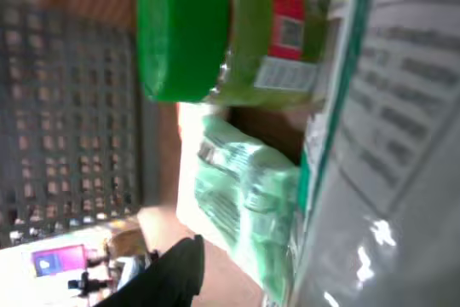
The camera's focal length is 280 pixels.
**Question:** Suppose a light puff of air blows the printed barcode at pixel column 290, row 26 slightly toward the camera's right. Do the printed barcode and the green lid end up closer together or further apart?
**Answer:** Further apart.

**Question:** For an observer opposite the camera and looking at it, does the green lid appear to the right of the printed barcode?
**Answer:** Yes.

